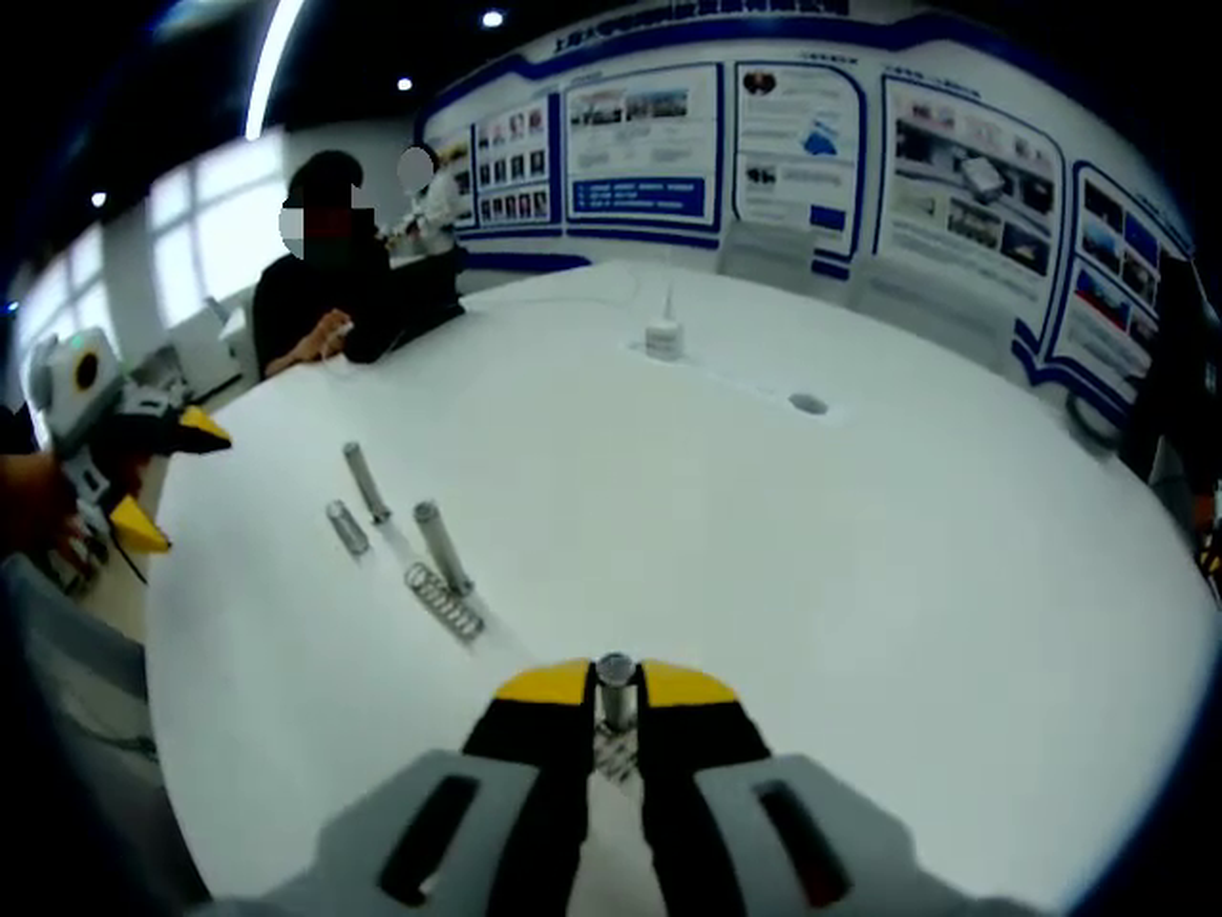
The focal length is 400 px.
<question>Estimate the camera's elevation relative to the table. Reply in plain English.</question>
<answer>The camera is 16.9 cm above the table.</answer>
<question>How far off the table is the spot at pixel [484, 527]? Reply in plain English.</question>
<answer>Measured up from the table, the spot at pixel [484, 527] is at 0.0 cm.</answer>
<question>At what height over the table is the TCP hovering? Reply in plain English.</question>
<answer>The fingertips are 4.3 cm off the table.</answer>
